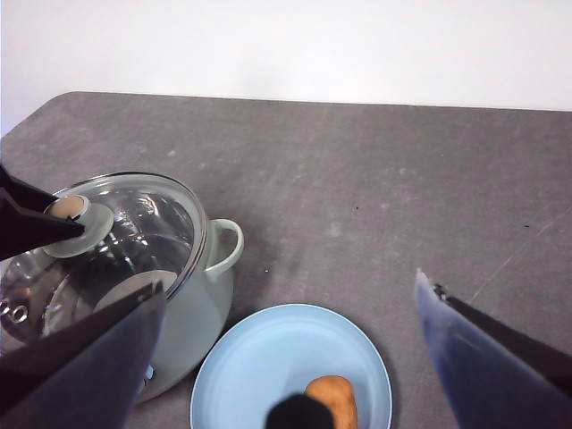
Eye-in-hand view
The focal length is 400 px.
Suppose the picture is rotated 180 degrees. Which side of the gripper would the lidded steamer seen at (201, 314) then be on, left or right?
right
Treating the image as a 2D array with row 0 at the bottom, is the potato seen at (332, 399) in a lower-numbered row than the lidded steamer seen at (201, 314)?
yes
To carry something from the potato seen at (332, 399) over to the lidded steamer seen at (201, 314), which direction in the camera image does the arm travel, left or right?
left
